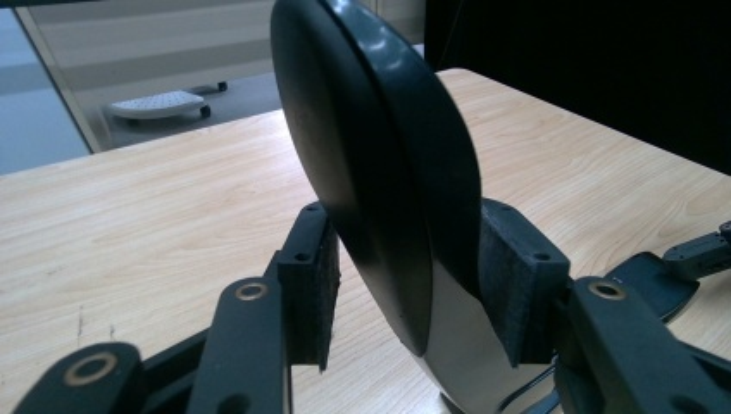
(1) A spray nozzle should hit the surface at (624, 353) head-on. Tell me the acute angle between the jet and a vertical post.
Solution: 16°
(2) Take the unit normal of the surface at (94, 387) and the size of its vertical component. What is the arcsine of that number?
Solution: 72°
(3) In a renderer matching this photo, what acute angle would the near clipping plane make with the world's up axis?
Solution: 39°
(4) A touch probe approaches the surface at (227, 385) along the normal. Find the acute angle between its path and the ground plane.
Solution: 74°
